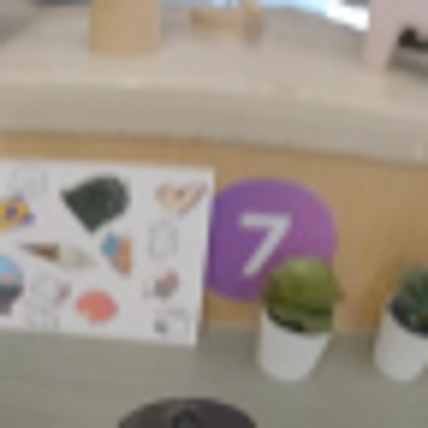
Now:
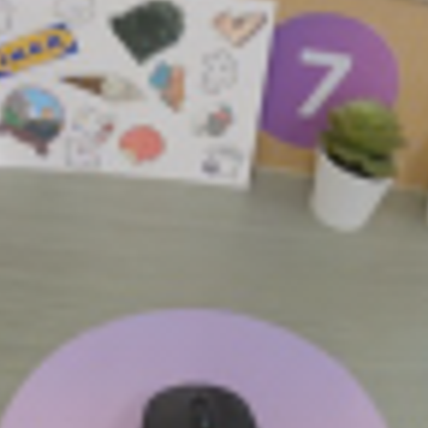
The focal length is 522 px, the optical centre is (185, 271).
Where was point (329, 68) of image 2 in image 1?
[269, 229]
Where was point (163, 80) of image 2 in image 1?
[113, 248]
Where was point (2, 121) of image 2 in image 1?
out of view
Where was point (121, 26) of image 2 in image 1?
[72, 199]
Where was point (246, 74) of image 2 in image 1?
[189, 241]
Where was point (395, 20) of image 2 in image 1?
[329, 179]
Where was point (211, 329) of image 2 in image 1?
out of view
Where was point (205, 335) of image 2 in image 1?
out of view
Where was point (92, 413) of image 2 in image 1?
out of view
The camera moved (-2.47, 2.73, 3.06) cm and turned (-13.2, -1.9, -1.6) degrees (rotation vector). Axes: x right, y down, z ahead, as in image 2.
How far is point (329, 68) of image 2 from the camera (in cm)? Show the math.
Same point in image 1: (269, 229)
Lens distortion: too large to triangulate
Depth ≈ 34.9 cm
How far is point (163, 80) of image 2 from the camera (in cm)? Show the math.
Same point in image 1: (113, 248)
Lens distortion: too large to triangulate
Depth ≈ 35.5 cm
